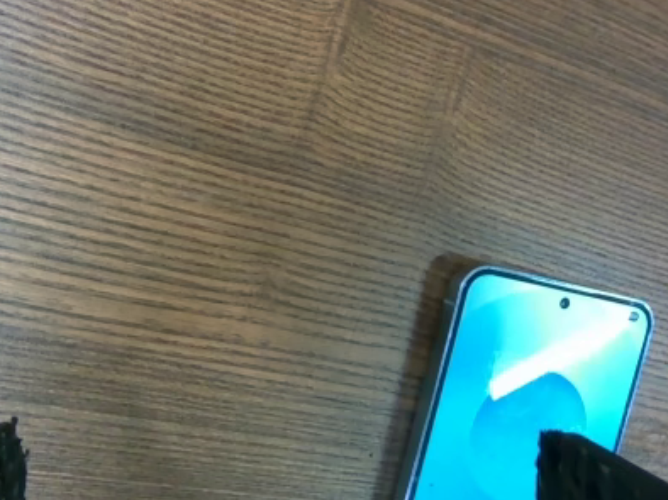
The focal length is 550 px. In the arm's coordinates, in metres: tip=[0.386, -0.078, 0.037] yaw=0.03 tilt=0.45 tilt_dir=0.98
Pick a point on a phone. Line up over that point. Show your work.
Phone: at (539, 350)
Going straight down, the gripper lands at: (234, 375)
Error right in the image ≈ 0.087 m
Error up in the image ≈ 0.004 m
Image right, in the arm's axes = (cos(yaw), sin(yaw)) = (cos(0.03), sin(0.03)) = (1.000, 0.030)
Image up, in the arm's axes = (-sin(yaw), cos(yaw)) = (-0.030, 1.000)
Move = error right × image right + error up × image up = 0.087 × (1.000, 0.030) + 0.004 × (-0.030, 1.000) = (0.087, 0.007) m
New position = tip + move = (0.386, -0.078) + (0.087, 0.007) = (0.473, -0.071) m
Length of the move = √(0.087² + 0.007²) = 0.087 m
Lined up to begin with (within 0.02 m)? 0.087 ≥ 0.02, so no
